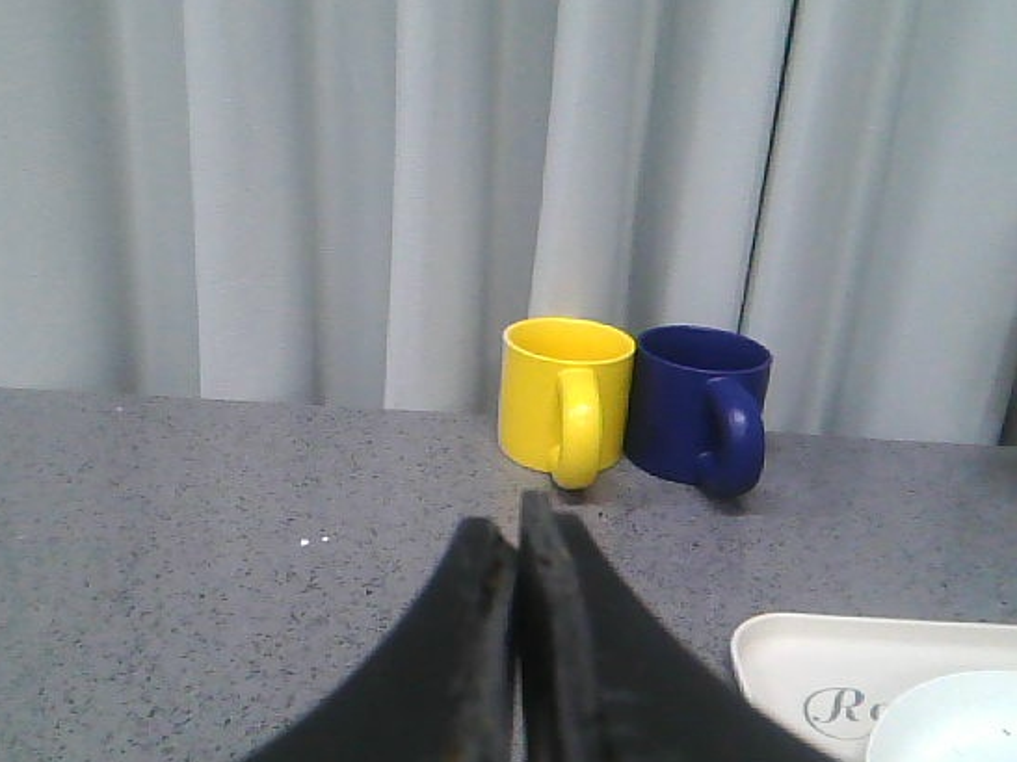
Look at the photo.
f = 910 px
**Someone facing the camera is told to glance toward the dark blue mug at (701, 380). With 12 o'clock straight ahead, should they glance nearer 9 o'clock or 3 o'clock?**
9 o'clock

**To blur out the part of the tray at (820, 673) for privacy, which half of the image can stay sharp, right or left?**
left

